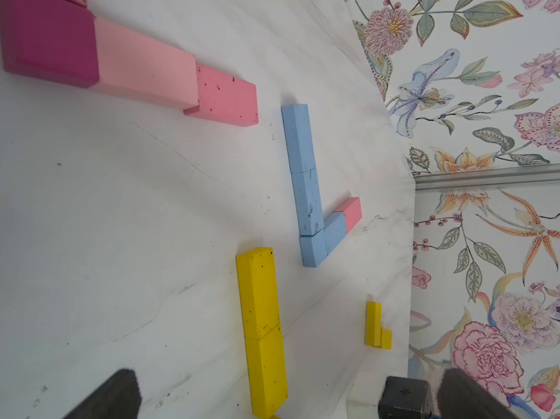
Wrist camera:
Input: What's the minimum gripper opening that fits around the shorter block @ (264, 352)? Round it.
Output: approximately 3cm
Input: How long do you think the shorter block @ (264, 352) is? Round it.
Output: approximately 6cm
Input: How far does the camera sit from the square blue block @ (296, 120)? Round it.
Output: approximately 30cm
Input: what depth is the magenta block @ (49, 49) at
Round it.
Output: approximately 13cm
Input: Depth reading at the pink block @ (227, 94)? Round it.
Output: approximately 22cm
